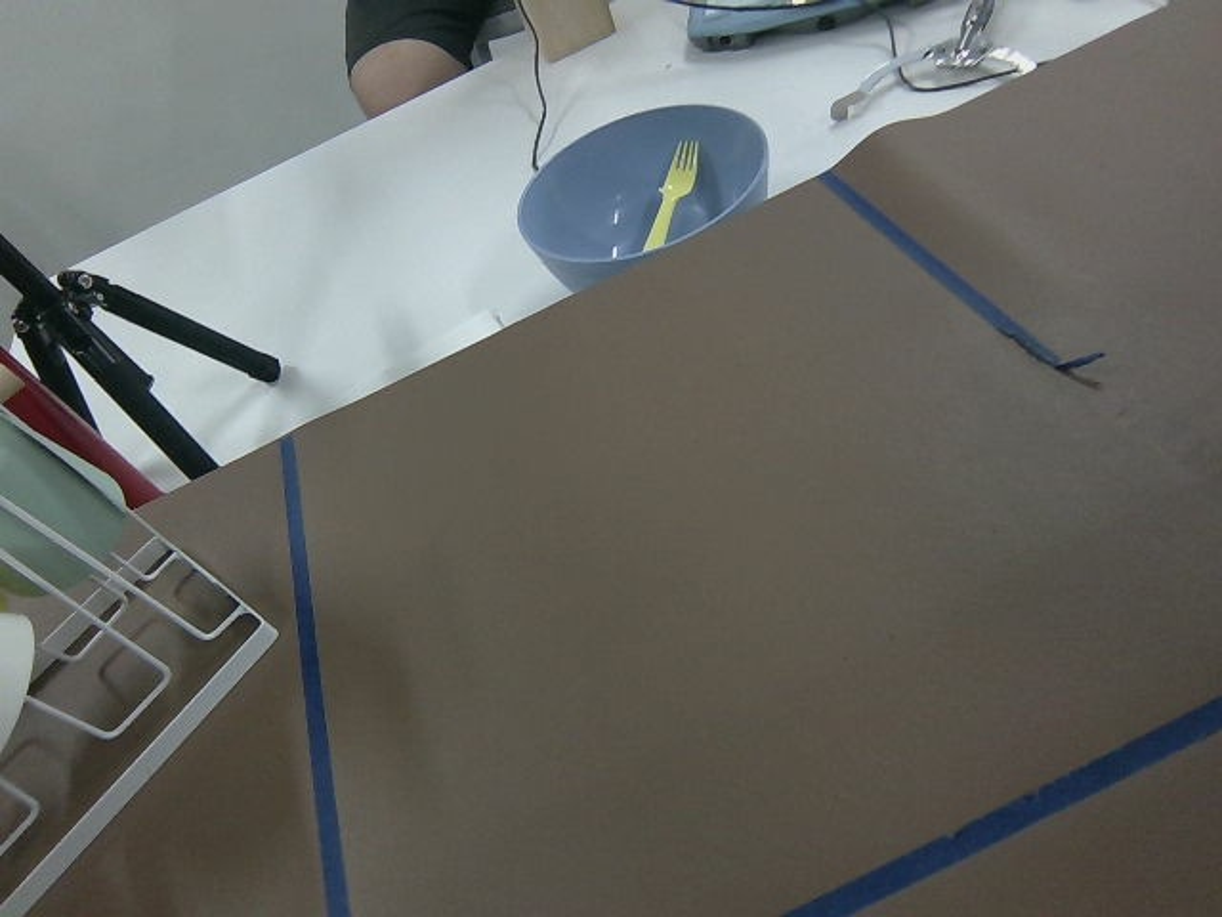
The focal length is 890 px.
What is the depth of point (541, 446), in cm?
50.6
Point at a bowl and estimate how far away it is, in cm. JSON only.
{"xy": [587, 209], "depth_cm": 71.9}
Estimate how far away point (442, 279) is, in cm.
82.8
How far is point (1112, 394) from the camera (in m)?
0.41
